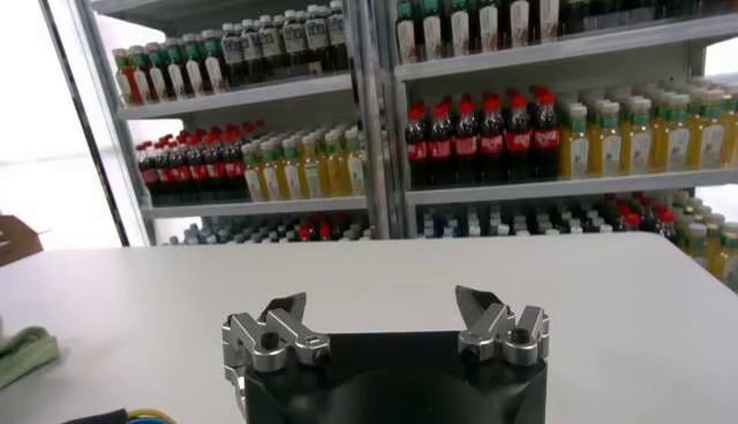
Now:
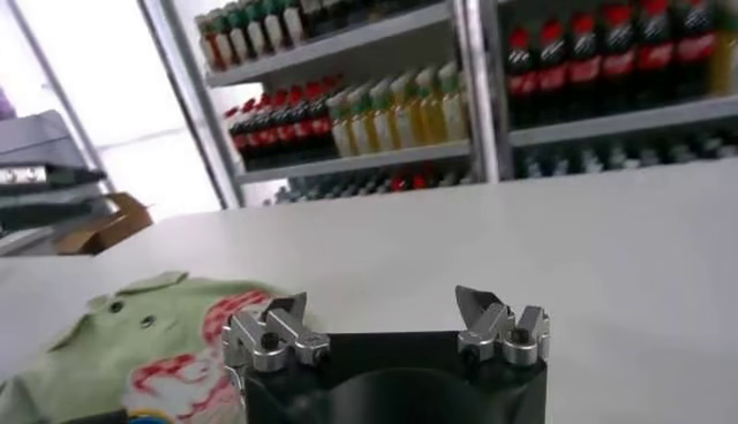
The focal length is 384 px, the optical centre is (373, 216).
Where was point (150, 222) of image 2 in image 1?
[39, 249]
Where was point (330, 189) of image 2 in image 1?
[240, 230]
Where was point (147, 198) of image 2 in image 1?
[38, 224]
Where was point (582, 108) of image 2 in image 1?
[465, 177]
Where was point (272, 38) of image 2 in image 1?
[192, 81]
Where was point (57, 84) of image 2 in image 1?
out of view
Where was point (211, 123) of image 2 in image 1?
[125, 153]
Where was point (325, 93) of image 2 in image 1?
[241, 139]
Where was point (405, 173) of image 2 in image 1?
[313, 221]
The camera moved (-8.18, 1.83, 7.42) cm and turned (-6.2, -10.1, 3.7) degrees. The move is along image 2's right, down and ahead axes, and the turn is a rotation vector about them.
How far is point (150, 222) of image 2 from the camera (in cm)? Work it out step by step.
Same point in image 1: (39, 249)
Lens distortion: small
With the camera's turn undone = (39, 249) rotated by (6.2, 10.1, -3.7) degrees = (146, 223)
Shift in x = 146 - 150 = -4 px, too small to triangulate
Depth: about 264.5 cm
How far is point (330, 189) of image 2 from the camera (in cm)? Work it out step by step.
Same point in image 1: (240, 230)
Lens distortion: small
With the camera's turn undone = (240, 230) rotated by (6.2, 10.1, -3.7) degrees = (312, 195)
Shift in x = 312 - 330 = -18 px
Pixels from centre = 312 - 373 = -61 px
Depth = (focal length * move right - pixels from centre * move ahead) / shift = (384 * (-8.18) - (-61) * 7.42) / (-18) = (-3141.12 - (-452.62)) / (-18) = -2688.5 / (-18) = 149.4 cm
